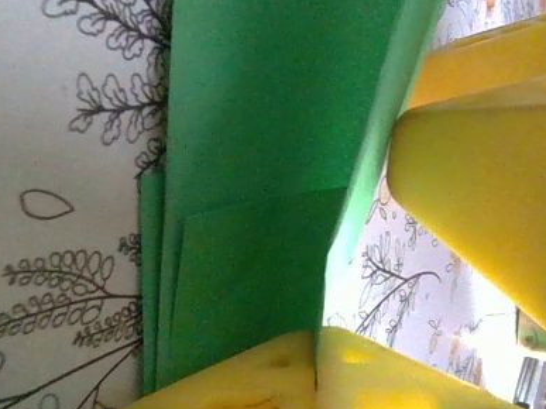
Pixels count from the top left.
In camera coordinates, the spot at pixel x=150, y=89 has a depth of 7.6 cm.
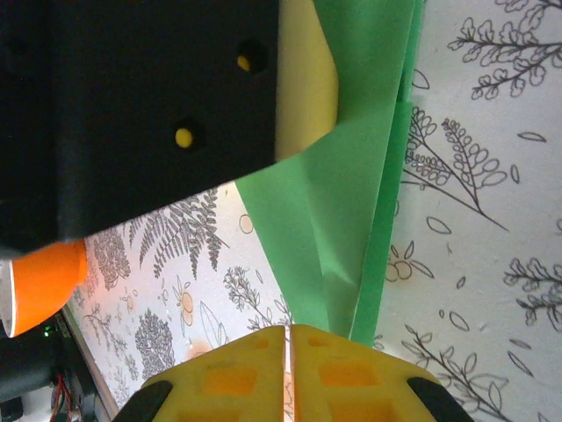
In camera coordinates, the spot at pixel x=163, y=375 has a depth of 6.6 cm.
